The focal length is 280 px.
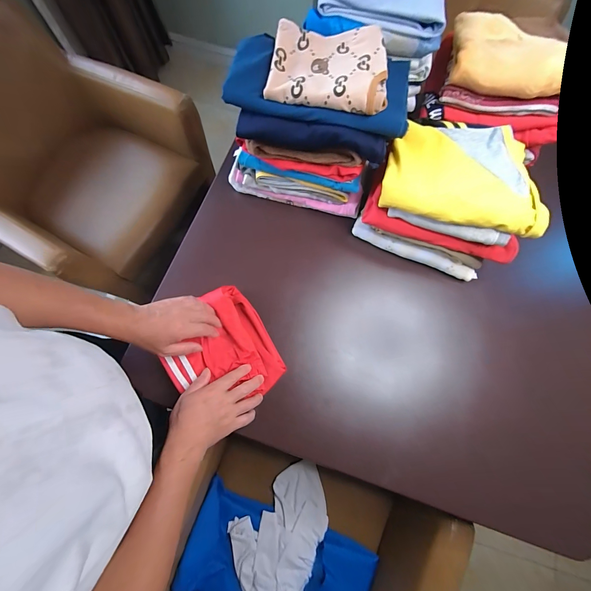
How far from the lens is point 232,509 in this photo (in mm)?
776

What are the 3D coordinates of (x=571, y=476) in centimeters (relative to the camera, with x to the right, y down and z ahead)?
(55.4, 36.4, 55.6)

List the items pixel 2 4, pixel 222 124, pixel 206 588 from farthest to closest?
pixel 222 124 > pixel 2 4 > pixel 206 588

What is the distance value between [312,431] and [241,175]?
57.3 cm

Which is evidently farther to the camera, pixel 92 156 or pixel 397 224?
pixel 92 156

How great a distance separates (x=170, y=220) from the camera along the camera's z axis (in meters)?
1.11

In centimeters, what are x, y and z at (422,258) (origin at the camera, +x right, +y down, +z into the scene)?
(28.8, -8.3, 62.8)

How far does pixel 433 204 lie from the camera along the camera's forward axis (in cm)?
49.7

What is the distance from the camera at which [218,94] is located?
1570mm

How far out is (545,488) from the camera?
0.55 metres

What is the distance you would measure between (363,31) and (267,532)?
117.1 centimetres

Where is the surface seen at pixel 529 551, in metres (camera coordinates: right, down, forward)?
(0.946, 1.035, 1.120)

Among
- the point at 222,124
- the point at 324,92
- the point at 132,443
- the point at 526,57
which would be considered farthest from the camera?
the point at 222,124

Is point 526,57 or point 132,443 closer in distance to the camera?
point 132,443

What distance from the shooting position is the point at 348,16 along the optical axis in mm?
501

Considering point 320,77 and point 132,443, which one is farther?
point 320,77

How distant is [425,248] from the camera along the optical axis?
603 millimetres

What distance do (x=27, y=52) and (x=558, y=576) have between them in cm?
264.4

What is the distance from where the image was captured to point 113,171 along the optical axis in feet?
3.48

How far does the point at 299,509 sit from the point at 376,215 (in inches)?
32.08

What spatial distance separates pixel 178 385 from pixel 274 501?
1.723 ft

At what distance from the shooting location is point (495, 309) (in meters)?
0.66

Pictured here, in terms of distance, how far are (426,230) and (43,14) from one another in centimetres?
191.6
